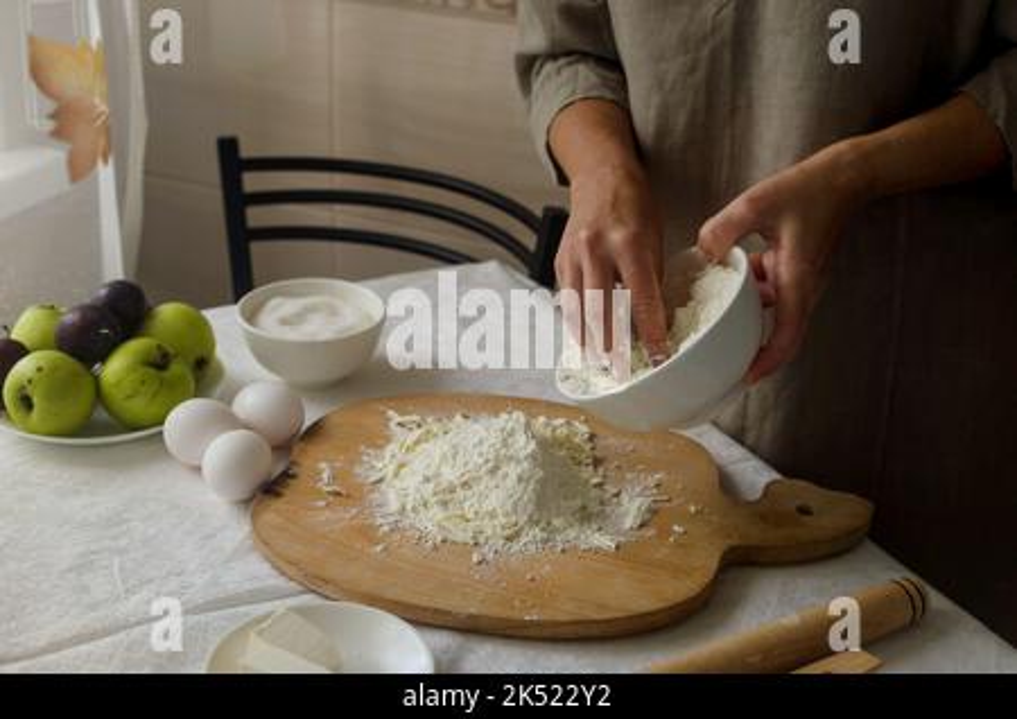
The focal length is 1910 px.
the green apple at pixel column 143, row 383 est. width: 6 cm
farthest of the white egg at pixel column 197, row 428 and the wooden rolling pin at pixel column 803, row 634: the white egg
3D distance between the wooden rolling pin at pixel column 803, row 634 and the white egg at pixel column 197, row 428: 44 cm
